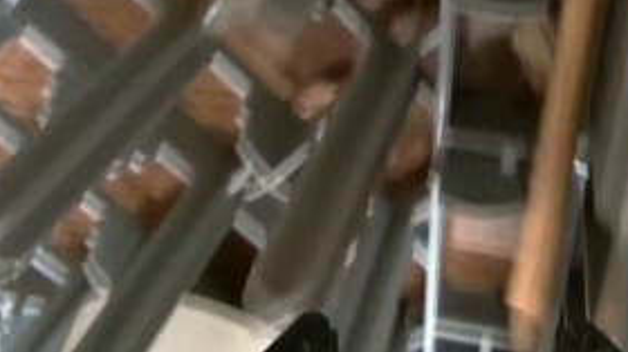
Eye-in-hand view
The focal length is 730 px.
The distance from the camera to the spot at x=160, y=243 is 20.1 cm.
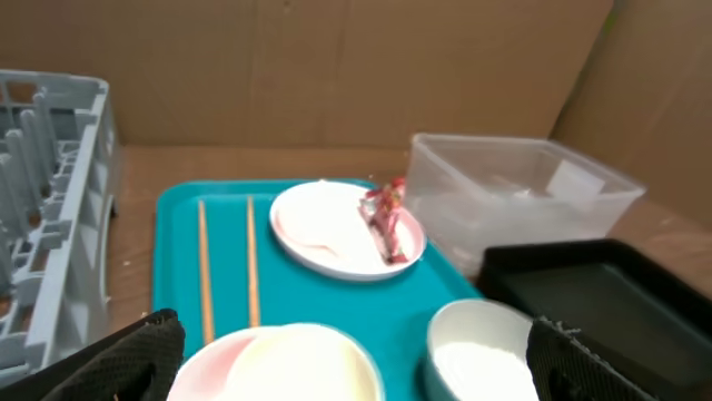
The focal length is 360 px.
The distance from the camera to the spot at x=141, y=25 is 46.5 cm.
